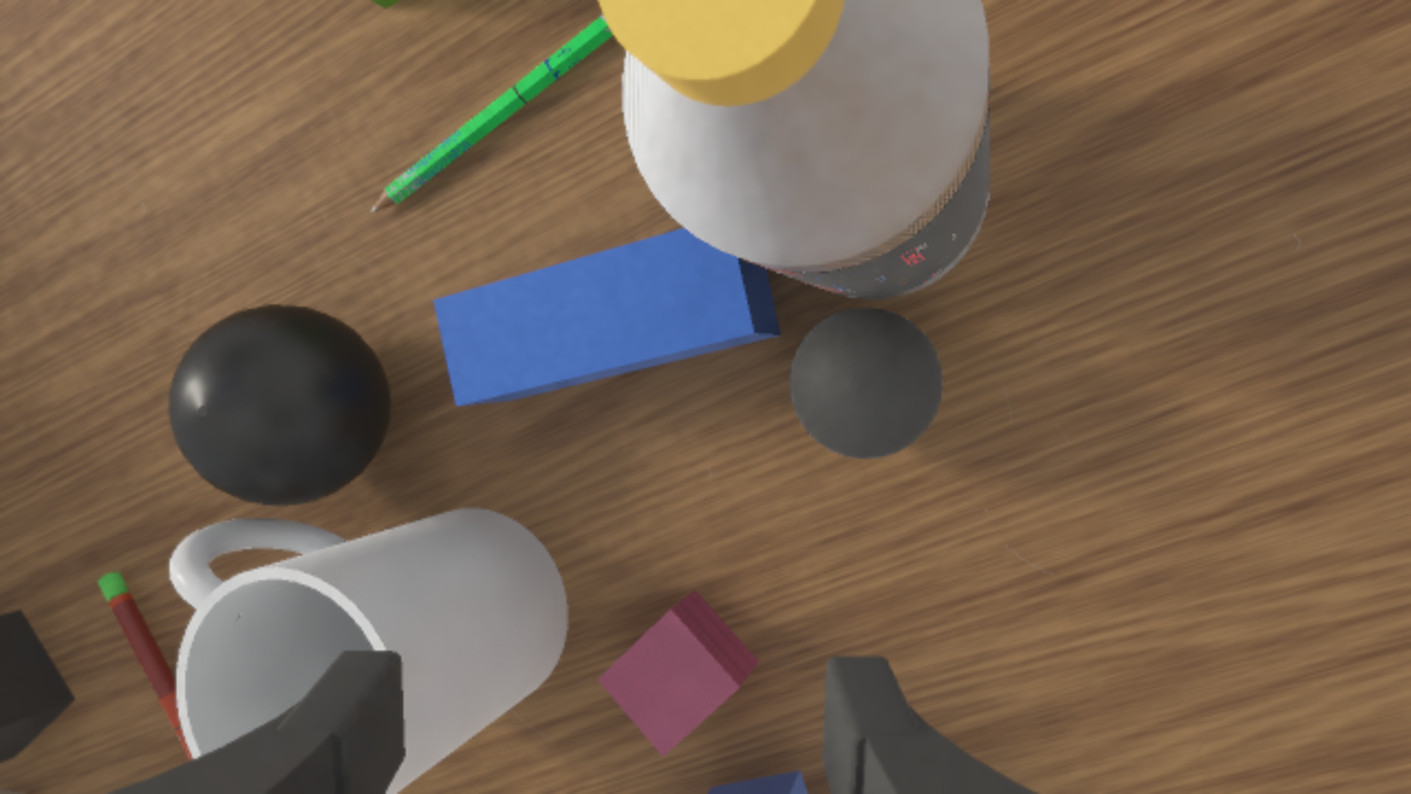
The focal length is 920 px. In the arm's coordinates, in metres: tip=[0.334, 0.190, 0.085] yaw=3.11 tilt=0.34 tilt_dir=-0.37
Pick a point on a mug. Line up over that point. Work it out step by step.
Mug: pixel (408, 598)
Going straight down, the gripper lands at: (812, 520)
Offset right in the image ~ -0.095 m
Offset up in the image ~ -0.015 m
Image right, in the arm's axes = (cos(yaw), sin(yaw)) = (cos(3.11), sin(3.11)) = (-1.000, 0.032)
Image up, in the arm's axes = (-sin(yaw), cos(yaw)) = (-0.032, -1.000)
Move = offset right * image right + offset up * image up = -0.095 * (-1.000, 0.032) + (-0.015) * (-0.032, -1.000) = (0.095, 0.012) m
New position = tip + move = (0.334, 0.190) + (0.095, 0.012) = (0.429, 0.202) m
Length of the move = sqrt(0.095**2 + 0.012**2) = 0.096 m
Already lined up (within 0.02 m)? 0.096 >= 0.02, so no
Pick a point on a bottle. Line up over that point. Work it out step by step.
Bottle: pixel (821, 140)
Going straight down, the gripper lands at: (812, 520)
Offset right in the image ~ 0.025 m
Offset up in the image ~ 0.085 m
Image right, in the arm's axes = (cos(yaw), sin(yaw)) = (cos(3.11), sin(3.11)) = (-1.000, 0.032)
Image up, in the arm's axes = (-sin(yaw), cos(yaw)) = (-0.032, -1.000)
Move = offset right * image right + offset up * image up = 0.025 * (-1.000, 0.032) + 0.085 * (-0.032, -1.000) = (-0.028, -0.084) m
New position = tip + move = (0.334, 0.190) + (-0.028, -0.084) = (0.306, 0.106) m
Length of the move = sqrt((-0.028)**2 + (-0.084)**2) = 0.089 m
Already lined up (within 0.02 m)? 0.089 >= 0.02, so no
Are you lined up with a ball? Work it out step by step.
Ball: pixel (865, 382)
Going straight down, the gripper lands at: (812, 520)
Offset right in the image ~ 0.021 m
Offset up in the image ~ 0.046 m
Image right, in the arm's axes = (cos(yaw), sin(yaw)) = (cos(3.11), sin(3.11)) = (-1.000, 0.032)
Image up, in the arm's axes = (-sin(yaw), cos(yaw)) = (-0.032, -1.000)
Move = offset right * image right + offset up * image up = 0.021 * (-1.000, 0.032) + 0.046 * (-0.032, -1.000) = (-0.022, -0.045) m
New position = tip + move = (0.334, 0.190) + (-0.022, -0.045) = (0.312, 0.145) m
Length of the move = sqrt((-0.022)**2 + (-0.045)**2) = 0.050 m
Lined up (within 0.02 m)? 0.050 >= 0.02, so no
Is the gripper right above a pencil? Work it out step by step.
Pencil: pixel (497, 113)
Going straight down, the gripper lands at: (812, 520)
Offset right in the image ~ -0.109 m
Offset up in the image ~ 0.130 m
Image right, in the arm's axes = (cos(yaw), sin(yaw)) = (cos(3.11), sin(3.11)) = (-1.000, 0.032)
Image up, in the arm's axes = (-sin(yaw), cos(yaw)) = (-0.032, -1.000)
Move = offset right * image right + offset up * image up = -0.109 * (-1.000, 0.032) + 0.130 * (-0.032, -1.000) = (0.105, -0.133) m
New position = tip + move = (0.334, 0.190) + (0.105, -0.133) = (0.439, 0.057) m
Length of the move = sqrt(0.105**2 + (-0.133)**2) = 0.169 m
Lined up (within 0.02 m)? 0.169 >= 0.02, so no
